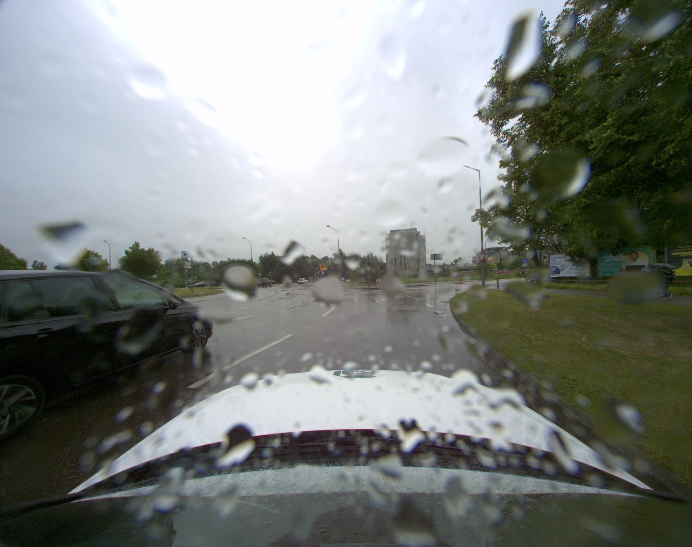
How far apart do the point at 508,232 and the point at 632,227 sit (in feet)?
21.6

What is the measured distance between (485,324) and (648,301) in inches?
416

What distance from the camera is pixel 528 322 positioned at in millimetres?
7242

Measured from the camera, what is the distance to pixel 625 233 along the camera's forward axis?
27.0 feet

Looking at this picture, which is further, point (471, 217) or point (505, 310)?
point (471, 217)

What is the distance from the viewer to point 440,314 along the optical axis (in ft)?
30.8

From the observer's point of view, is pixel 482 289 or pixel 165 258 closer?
pixel 165 258

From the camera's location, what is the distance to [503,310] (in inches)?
379

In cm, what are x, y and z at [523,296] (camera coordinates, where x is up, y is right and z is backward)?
(-141, 1028, -1542)

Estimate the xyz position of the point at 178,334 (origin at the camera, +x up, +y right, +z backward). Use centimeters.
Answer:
(-107, -298, -448)

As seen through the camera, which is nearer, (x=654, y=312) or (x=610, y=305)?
(x=654, y=312)

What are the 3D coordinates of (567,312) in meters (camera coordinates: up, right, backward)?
(-1.43, 7.77, -9.30)

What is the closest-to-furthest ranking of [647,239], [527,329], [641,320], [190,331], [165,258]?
1. [190,331]
2. [527,329]
3. [641,320]
4. [647,239]
5. [165,258]

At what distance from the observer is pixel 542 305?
37.8ft

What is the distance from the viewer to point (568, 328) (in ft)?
21.7

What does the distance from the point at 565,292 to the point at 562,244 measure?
1181 centimetres

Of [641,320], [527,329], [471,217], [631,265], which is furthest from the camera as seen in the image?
[631,265]

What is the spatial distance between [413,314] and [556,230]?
10.2 meters

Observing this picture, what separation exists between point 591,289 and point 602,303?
1000cm

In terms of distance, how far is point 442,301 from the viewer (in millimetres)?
14142

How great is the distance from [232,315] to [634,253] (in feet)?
106

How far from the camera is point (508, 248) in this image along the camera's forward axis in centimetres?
1569

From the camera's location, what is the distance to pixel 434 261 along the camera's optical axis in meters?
35.3
